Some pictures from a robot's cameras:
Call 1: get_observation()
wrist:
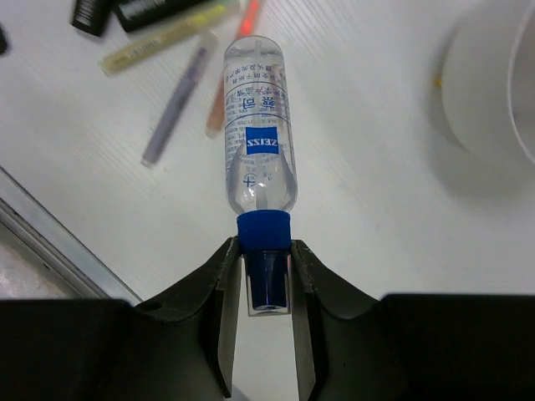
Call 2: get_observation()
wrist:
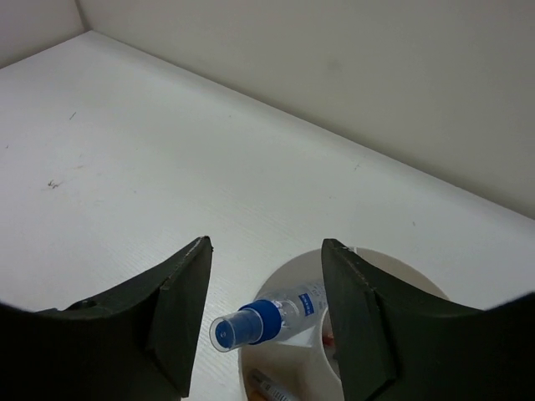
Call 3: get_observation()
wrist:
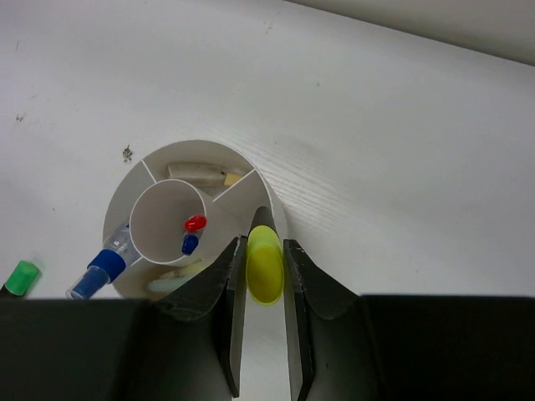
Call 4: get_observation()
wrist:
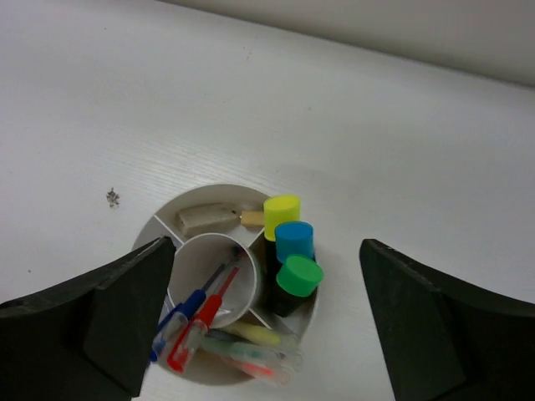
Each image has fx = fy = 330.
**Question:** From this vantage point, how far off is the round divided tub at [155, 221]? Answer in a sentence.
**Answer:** From the lens, the round divided tub at [155, 221] is about 26.0 cm away.

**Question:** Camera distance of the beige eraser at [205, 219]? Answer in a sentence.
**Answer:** The beige eraser at [205, 219] has a depth from the camera of 28.0 cm.

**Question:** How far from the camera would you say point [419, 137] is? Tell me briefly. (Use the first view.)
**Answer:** The range from the camera to point [419, 137] is 28.2 cm.

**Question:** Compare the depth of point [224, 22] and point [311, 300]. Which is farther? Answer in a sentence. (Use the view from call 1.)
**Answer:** Comparing how far point [224, 22] and point [311, 300] are from the camera, the farther is point [224, 22].

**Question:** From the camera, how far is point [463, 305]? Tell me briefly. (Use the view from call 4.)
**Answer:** The depth of point [463, 305] is 7.1 cm.

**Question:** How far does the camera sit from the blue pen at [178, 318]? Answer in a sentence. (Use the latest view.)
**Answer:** In camera coordinates, the blue pen at [178, 318] has a depth of 20.4 cm.

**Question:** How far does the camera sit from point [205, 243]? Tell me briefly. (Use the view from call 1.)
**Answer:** Point [205, 243] is at a depth of 30.3 cm.

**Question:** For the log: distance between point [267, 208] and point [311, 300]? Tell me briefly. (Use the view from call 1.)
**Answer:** Straight-line distance, point [267, 208] to point [311, 300]: 5.6 cm.

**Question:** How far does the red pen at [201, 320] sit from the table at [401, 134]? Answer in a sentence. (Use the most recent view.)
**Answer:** The distance from the table at [401, 134] to the red pen at [201, 320] is 28.1 cm.

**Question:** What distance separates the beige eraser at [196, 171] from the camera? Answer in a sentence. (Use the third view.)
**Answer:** Measured from the camera, the beige eraser at [196, 171] is 31.3 cm away.

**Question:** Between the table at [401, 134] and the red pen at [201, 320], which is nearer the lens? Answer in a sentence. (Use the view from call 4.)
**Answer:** Between the red pen at [201, 320] and the table at [401, 134], the one that comes first in depth is the red pen.

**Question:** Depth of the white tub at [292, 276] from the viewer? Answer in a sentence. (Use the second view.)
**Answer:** The estimated depth of the white tub at [292, 276] from the camera is 22.6 cm.

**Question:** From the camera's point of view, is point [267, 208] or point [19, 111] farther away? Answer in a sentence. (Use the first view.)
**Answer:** Of point [19, 111] and point [267, 208], the more remote from the camera is point [19, 111].

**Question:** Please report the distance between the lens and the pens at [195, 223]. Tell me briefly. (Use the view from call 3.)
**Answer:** The camera depth at the pens at [195, 223] is 23.2 cm.

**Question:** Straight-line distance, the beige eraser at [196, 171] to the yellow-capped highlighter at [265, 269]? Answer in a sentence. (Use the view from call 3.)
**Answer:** As the crow flies, the beige eraser at [196, 171] to the yellow-capped highlighter at [265, 269] is 20.5 cm.

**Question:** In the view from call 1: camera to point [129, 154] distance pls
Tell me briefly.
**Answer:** The distance from the camera to point [129, 154] is 27.9 cm.

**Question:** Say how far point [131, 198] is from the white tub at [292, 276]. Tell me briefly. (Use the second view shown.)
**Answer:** Straight-line distance, point [131, 198] to the white tub at [292, 276]: 23.3 cm.

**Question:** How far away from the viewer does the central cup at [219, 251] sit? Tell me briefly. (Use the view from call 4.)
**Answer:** The central cup at [219, 251] sits 24.8 cm from the camera.

